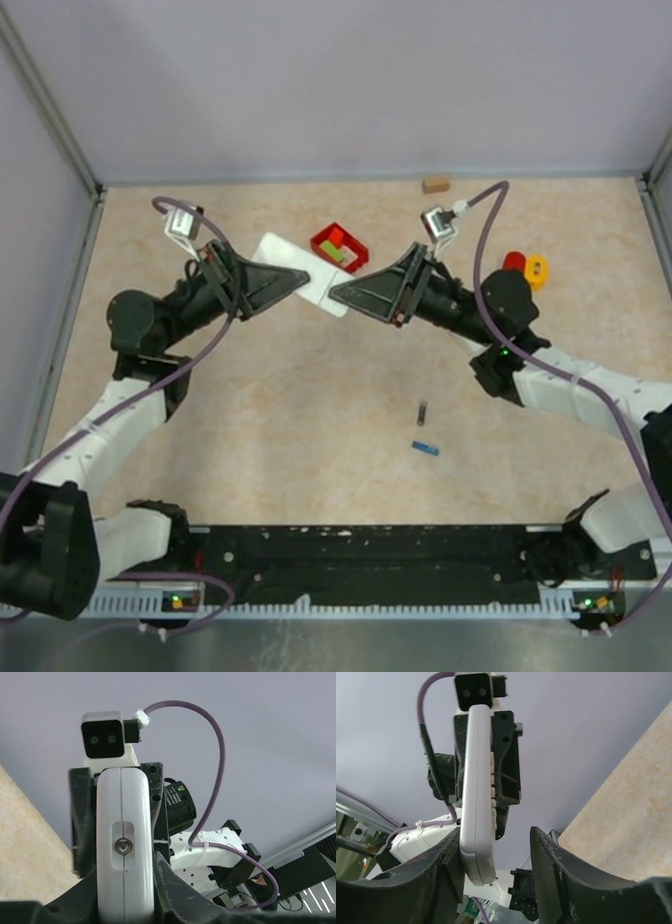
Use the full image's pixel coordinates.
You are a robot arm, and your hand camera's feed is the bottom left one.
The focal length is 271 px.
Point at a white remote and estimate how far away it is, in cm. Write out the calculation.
Position in the image: (123, 816)
Endpoints: (96, 853), (152, 851)
Size in the image = √((152 − 96)² + (853 − 851)²) = 56 px
Real size ≈ 1.8 cm
Distance from the camera = focal length × real size / size in the image = 271 × 1.8 / 56 = 8.7 cm
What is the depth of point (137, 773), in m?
0.095
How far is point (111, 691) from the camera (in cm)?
75.7
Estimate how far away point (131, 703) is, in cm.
76.5
